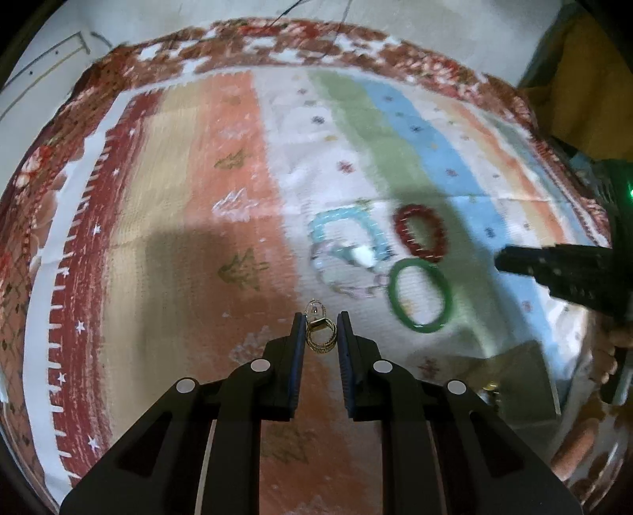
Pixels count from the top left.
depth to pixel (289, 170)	10.0 in.
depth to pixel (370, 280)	8.3 in.
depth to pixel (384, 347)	7.3 in.
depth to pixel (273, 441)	5.1 in.
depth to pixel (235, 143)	10.4 in.
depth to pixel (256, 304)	7.1 in.
